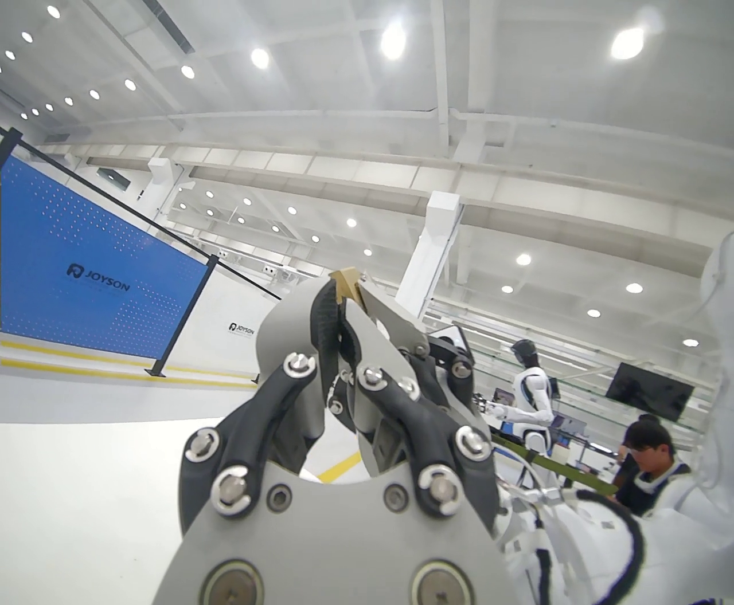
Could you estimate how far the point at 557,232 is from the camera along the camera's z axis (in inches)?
167.35

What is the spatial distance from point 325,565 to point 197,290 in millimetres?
2578

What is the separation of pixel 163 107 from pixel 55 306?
21.379ft

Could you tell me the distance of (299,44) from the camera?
382.5 centimetres

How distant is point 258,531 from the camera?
0.205 ft

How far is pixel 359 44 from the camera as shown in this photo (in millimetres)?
3537

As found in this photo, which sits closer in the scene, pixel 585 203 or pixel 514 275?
pixel 585 203

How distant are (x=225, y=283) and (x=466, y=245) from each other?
4450 millimetres

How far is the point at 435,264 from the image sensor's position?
425.9 cm

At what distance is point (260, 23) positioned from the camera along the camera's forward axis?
362.5cm

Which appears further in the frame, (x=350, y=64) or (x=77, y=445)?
(x=350, y=64)

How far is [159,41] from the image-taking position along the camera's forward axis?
4116 mm

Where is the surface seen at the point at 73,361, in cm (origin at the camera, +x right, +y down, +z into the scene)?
(-185.3, 37.8, 174.3)

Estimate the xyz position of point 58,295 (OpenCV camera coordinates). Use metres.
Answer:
(-1.768, -0.062, 1.562)

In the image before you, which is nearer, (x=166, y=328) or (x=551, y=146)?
(x=166, y=328)

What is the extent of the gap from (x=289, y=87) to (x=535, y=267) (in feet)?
18.00

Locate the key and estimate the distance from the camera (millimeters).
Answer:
[344,286], 165 millimeters

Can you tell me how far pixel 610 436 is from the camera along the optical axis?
5539mm
